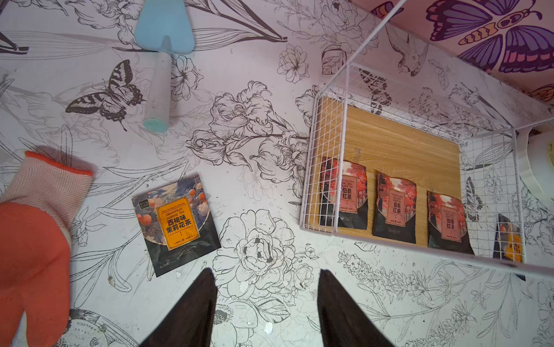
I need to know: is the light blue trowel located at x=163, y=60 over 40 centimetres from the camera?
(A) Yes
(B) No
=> B
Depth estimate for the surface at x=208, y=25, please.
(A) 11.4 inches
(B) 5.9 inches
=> A
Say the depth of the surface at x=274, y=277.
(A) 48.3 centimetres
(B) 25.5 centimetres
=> B
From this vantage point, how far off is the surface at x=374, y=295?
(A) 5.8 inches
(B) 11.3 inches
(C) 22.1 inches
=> B
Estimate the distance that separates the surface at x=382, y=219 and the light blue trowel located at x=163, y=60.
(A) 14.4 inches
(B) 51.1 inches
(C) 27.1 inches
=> A
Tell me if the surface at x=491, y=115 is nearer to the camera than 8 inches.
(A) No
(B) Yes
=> A
